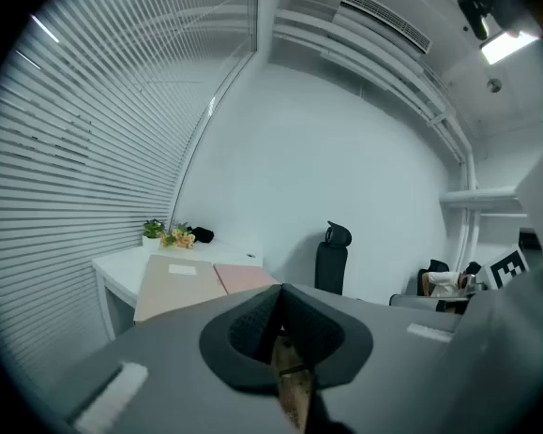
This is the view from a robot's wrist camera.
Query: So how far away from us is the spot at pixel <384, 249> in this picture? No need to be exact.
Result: Roughly 116 centimeters.
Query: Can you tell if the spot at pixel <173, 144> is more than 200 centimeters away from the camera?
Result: no
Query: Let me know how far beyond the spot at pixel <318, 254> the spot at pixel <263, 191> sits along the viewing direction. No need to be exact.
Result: I'd say 32 centimeters.
